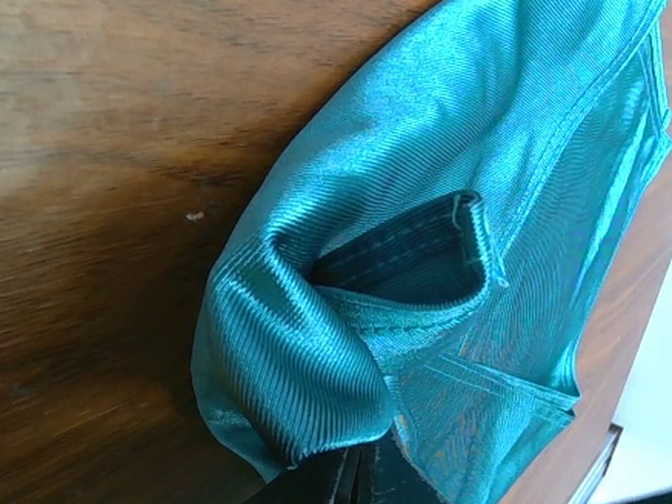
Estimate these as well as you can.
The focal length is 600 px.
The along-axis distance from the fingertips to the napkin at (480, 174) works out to 5.7 cm.
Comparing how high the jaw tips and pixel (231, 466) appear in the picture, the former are higher.
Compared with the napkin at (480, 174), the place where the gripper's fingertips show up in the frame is lower.
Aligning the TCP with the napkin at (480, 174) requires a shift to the right.
